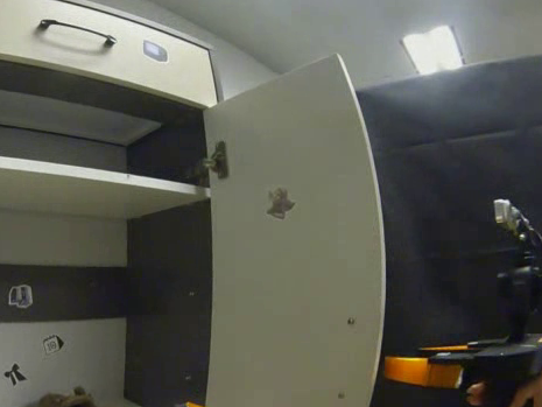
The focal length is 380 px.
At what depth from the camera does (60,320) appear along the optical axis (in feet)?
1.85

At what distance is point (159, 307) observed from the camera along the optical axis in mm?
622

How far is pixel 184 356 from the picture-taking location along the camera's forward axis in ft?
1.83

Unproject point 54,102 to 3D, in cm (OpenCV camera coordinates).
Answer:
(-34.0, -20.4, 52.5)

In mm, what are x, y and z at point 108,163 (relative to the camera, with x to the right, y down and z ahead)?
(-332, -98, 721)

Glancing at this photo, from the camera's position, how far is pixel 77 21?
0.50 m

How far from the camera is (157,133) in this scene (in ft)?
2.33

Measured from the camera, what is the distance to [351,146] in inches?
17.64

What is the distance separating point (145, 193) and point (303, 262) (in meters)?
0.27

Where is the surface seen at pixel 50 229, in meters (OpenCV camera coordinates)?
(-0.394, 0.050, 0.585)

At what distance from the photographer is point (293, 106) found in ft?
1.67

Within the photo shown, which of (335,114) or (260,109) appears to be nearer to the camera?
(335,114)

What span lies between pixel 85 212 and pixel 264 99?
39.3cm

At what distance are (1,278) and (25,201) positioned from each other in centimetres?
16.5

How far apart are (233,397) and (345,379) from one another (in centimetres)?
17.7

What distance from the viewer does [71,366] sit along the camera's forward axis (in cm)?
56.1

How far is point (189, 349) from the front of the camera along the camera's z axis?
554 millimetres

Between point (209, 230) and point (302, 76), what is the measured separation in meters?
0.30

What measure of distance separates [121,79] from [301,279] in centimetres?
41.9

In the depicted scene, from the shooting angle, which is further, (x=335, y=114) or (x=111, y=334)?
(x=111, y=334)

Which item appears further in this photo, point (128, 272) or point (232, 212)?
point (128, 272)
